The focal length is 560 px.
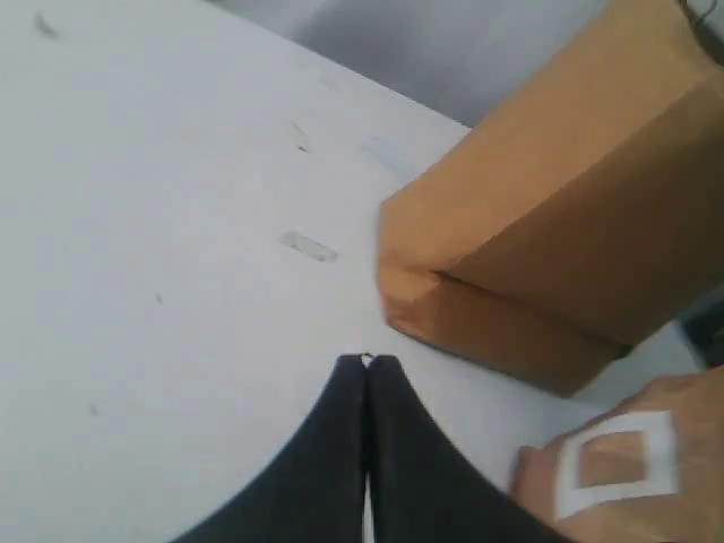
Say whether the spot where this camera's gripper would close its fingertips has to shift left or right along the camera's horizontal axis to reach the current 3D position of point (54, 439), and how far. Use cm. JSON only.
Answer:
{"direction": "left", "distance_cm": 12.6}

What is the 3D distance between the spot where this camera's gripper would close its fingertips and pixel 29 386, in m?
0.185

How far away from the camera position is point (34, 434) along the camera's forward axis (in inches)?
8.86

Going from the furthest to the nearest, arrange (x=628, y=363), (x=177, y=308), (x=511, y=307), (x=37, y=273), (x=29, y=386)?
(x=628, y=363), (x=511, y=307), (x=177, y=308), (x=37, y=273), (x=29, y=386)

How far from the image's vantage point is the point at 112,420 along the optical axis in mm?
248

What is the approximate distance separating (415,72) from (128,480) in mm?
730

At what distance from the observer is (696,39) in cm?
29.8

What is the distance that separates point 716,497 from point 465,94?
0.708 metres

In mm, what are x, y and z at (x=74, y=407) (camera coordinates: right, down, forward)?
(-123, 69, 242)

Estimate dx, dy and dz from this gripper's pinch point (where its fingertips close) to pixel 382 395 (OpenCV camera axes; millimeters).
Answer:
(2, -6, -23)

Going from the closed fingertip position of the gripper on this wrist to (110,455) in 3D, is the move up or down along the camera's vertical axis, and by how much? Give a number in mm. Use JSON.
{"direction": "down", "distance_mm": 56}

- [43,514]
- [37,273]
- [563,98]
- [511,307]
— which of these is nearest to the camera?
[43,514]

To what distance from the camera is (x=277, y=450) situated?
11.36 inches

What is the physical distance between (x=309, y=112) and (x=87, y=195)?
0.307 metres

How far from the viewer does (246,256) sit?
37.8 cm

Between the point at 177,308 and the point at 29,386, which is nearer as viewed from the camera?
the point at 29,386

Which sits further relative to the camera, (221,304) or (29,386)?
(221,304)

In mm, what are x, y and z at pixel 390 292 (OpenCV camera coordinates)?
(23, 35, 423)

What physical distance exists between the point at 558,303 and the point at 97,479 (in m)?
0.314

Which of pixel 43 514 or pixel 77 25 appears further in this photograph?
pixel 77 25

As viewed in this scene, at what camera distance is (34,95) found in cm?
36.9

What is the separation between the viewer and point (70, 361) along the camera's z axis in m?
0.255

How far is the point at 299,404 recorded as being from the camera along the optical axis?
1.043 feet

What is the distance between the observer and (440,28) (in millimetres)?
810

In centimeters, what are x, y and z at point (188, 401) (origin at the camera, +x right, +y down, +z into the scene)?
(-8.5, 7.6, 27.7)

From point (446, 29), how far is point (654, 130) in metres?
0.575

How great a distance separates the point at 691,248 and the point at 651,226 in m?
0.044
